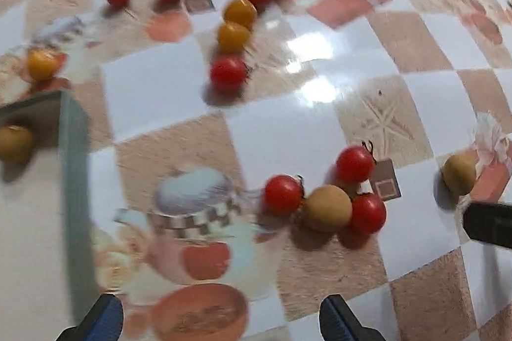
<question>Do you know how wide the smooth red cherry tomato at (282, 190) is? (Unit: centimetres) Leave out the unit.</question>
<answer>2.0</answer>
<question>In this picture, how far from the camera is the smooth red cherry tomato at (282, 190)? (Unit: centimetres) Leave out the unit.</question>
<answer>15.0</answer>
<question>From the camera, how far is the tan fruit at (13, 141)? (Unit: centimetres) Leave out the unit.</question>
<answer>14.6</answer>
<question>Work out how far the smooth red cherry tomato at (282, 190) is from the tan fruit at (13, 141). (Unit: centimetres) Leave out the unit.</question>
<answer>15.7</answer>
